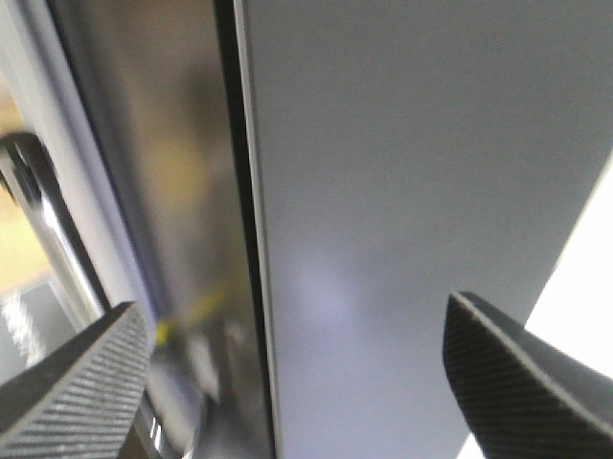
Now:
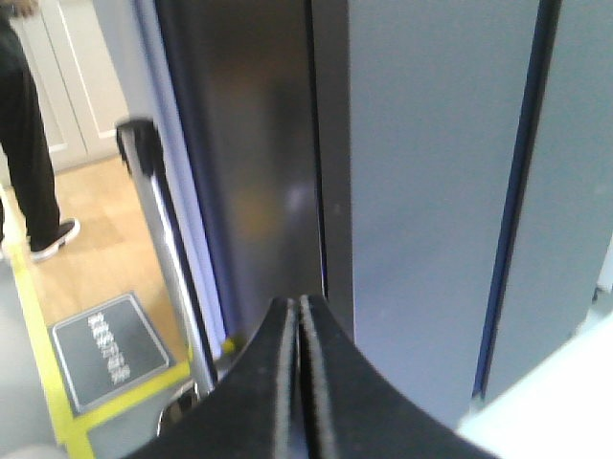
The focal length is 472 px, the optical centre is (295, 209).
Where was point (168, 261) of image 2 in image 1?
[75, 288]
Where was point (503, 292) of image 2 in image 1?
hidden
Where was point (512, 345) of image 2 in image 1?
hidden
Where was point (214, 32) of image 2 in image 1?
[111, 31]
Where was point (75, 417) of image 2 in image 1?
out of view
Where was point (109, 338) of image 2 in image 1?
[26, 326]
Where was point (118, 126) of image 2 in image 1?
out of view
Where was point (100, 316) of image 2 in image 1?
[14, 300]
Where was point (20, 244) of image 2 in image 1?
out of view
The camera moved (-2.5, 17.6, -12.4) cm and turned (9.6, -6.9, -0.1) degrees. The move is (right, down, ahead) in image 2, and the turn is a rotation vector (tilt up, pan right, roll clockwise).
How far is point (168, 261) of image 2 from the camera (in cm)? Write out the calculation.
In image 1: (75, 288)
Lens distortion: small
Without the rotation = (75, 288) rotated by (-9.6, 6.9, 0.1) degrees = (133, 366)
Parallax in y = 366 − 261 = 105 px
Pixels from centre = 366 − 209 = 157 px
Depth = (focal length × move down − pixels from centre × move ahead) ÷ parallax = (472 × 17.6 − 157 × (-12.4)) ÷ 105 = (8307.2 − (-1946.8)) ÷ 105 = 10254 ÷ 105 = 97.7 cm
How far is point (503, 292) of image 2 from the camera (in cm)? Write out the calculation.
In image 1: hidden, so can't triangulate
Depth ≈ 103.4 cm
